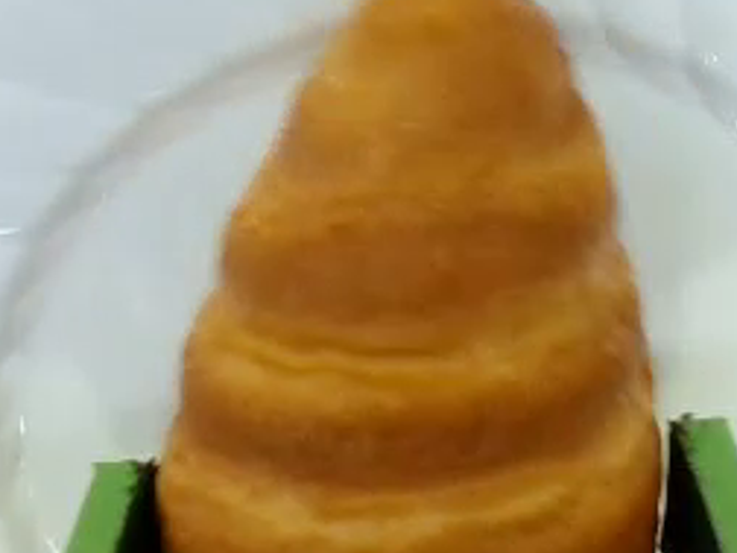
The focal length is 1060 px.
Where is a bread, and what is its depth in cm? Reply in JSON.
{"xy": [413, 466], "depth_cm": 11.9}
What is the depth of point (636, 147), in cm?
14.3
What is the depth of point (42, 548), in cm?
16.5
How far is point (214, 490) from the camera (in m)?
0.13
